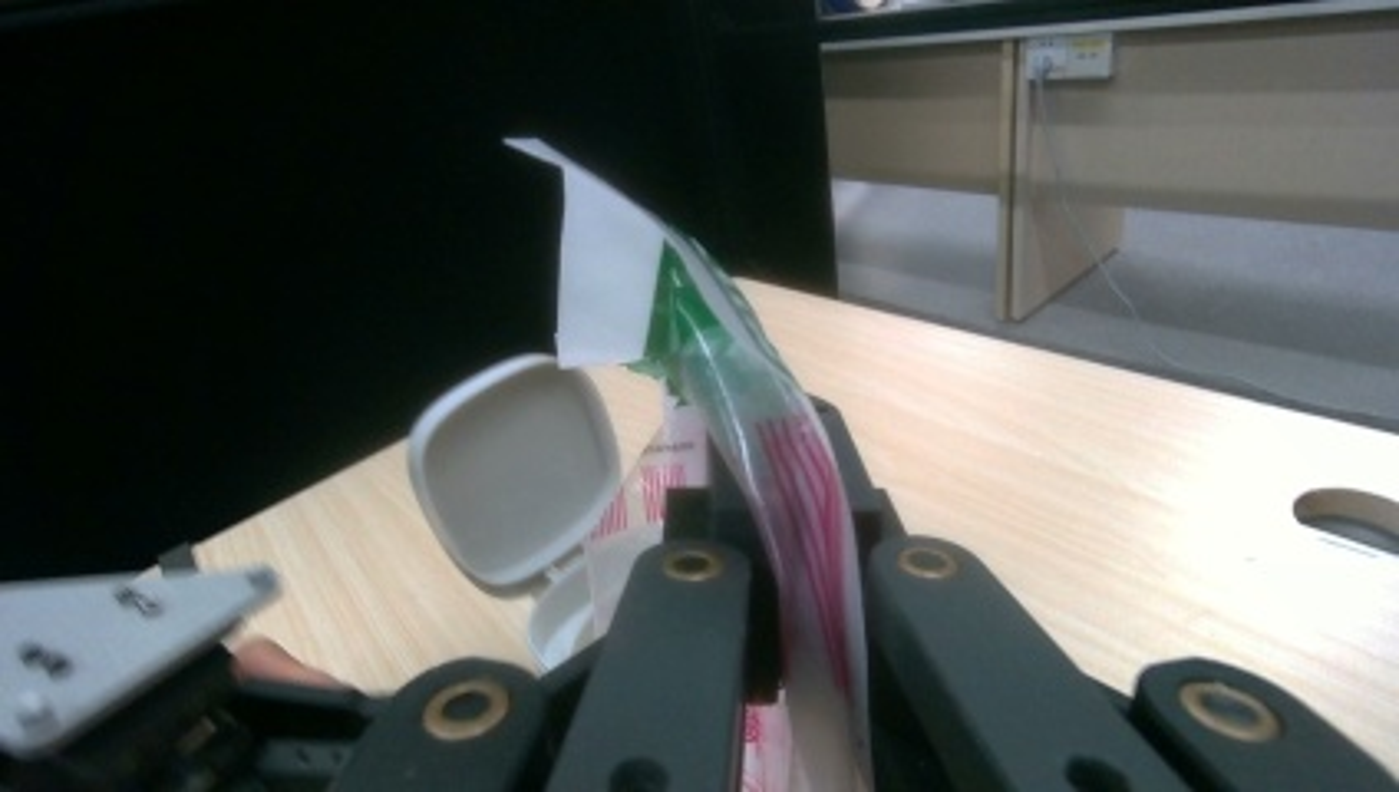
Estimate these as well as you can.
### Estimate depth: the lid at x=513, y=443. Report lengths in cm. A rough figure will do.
The estimated depth of the lid at x=513, y=443 from the camera is 25 cm.

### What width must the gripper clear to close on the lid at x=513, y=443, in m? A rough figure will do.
The real width of the lid at x=513, y=443 is roughly 0.07 m.

